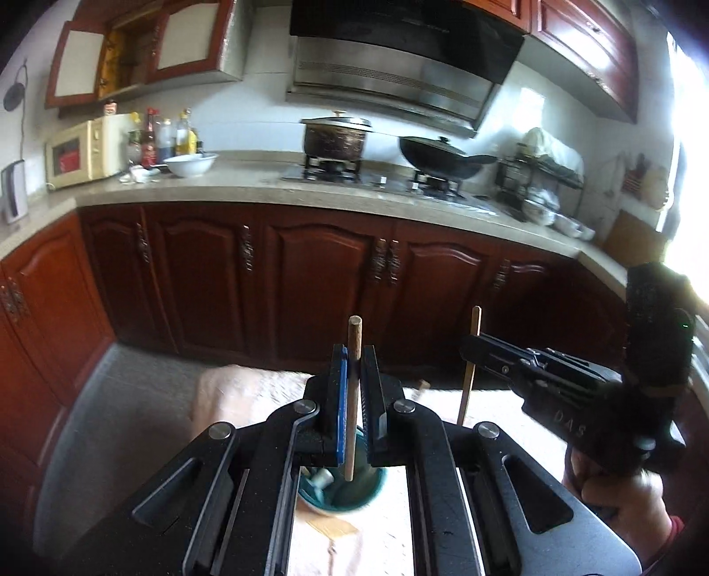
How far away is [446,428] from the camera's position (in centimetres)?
7.3

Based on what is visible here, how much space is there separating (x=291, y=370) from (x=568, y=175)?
1.650m

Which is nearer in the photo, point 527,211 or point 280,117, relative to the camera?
point 527,211

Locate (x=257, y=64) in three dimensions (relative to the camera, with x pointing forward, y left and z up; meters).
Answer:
(0.873, 0.426, 1.029)

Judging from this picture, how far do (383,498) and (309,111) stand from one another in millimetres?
1347

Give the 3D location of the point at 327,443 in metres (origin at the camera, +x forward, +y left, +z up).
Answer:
(0.070, 0.007, -0.045)

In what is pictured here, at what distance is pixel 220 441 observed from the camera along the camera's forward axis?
0.200 feet

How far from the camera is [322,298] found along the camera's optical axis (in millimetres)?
895

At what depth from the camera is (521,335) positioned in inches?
40.95

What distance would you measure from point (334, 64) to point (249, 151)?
560 mm

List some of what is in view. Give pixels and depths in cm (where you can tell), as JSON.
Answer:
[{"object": "white quilted cloth", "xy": [247, 394], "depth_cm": 42.1}, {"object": "wok", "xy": [438, 157], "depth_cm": 80.4}, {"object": "teal cup", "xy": [354, 492], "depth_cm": 27.6}, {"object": "pot", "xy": [334, 138], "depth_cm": 77.0}, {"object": "brown chopstick", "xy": [352, 398]}]

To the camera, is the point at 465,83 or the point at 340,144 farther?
the point at 465,83

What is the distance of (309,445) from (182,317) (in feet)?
3.478

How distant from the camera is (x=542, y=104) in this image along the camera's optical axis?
0.940 metres

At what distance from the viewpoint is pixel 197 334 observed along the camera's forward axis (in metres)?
0.964

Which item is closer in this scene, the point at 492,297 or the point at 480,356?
the point at 480,356

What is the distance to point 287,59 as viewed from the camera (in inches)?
34.42

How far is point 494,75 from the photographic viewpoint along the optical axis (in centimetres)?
74.4
